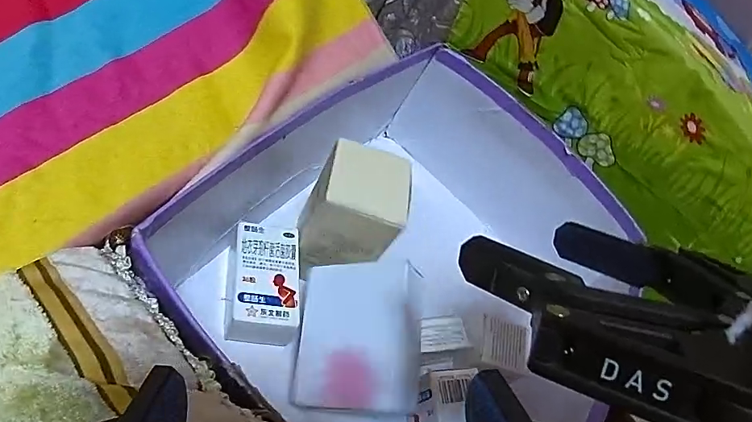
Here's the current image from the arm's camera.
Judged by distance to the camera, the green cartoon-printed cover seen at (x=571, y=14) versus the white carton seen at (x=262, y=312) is farther.
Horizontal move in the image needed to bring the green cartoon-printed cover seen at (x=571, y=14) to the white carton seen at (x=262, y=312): left.
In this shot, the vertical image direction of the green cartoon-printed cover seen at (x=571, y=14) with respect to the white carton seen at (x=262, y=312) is up.
